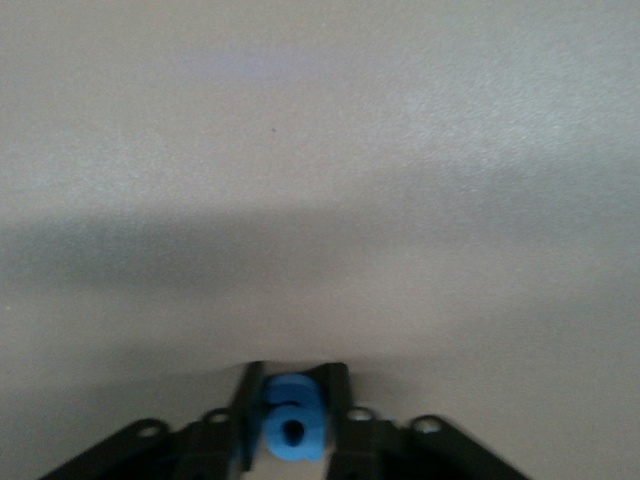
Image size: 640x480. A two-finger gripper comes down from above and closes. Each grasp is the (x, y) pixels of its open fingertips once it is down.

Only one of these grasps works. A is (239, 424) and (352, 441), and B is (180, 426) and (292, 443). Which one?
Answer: A

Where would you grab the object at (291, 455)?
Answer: [[243, 411], [353, 417]]

